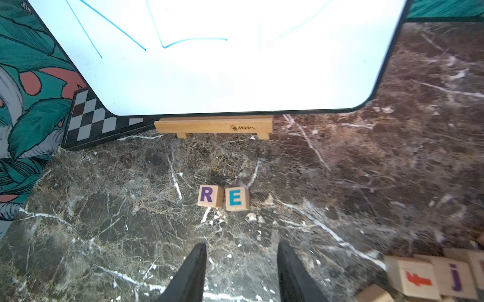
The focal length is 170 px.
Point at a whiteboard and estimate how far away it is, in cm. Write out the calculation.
Position in the image: (163, 57)
Edge pixels: (69, 57), (385, 57)
Size in the image = 385 - 69 = 316 px
Physical size: about 41.0 cm
Depth = focal length * physical size / size in the image = 170 * 41.0 / 316 = 22.1 cm
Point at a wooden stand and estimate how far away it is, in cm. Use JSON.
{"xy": [249, 124], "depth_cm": 23.9}
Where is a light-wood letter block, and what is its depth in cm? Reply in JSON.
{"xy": [210, 193], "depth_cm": 25.0}
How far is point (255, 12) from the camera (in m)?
0.172
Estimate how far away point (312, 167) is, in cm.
25.7
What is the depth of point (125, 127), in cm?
33.6
